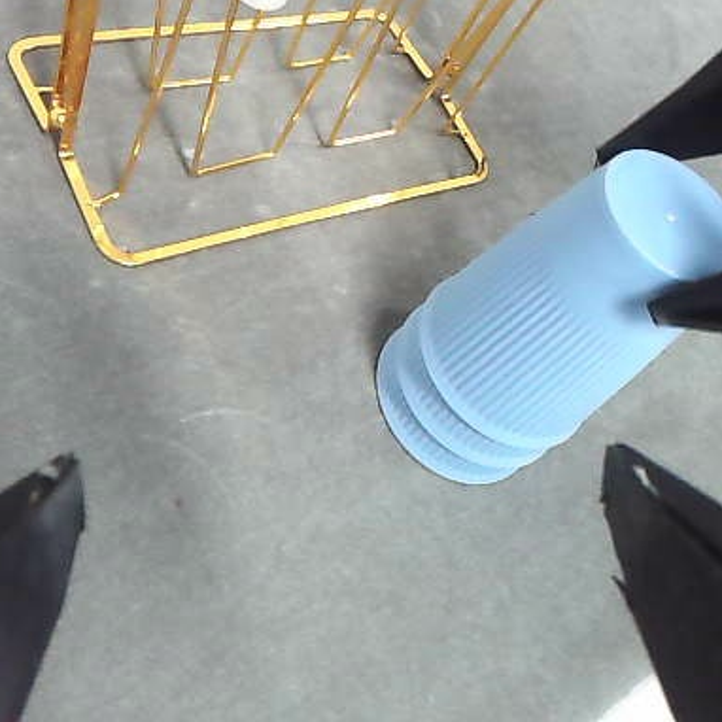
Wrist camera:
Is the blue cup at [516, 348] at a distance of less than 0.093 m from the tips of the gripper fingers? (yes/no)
No

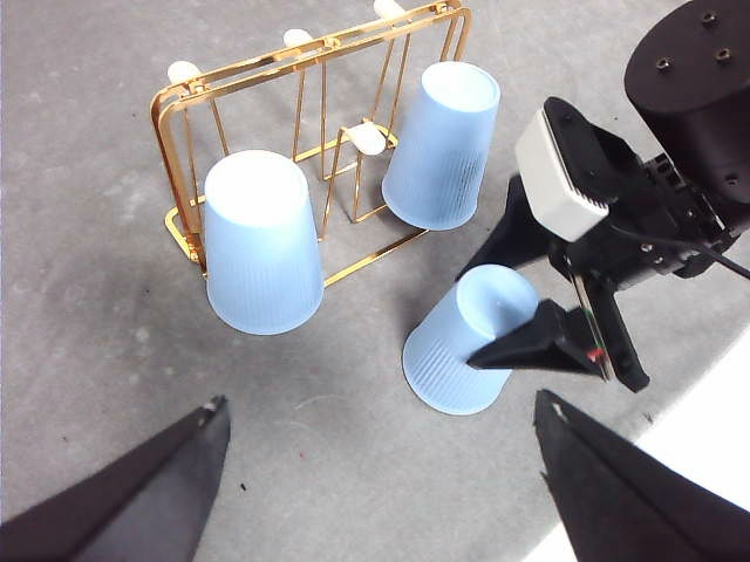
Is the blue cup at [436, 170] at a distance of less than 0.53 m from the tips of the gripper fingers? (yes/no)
Yes

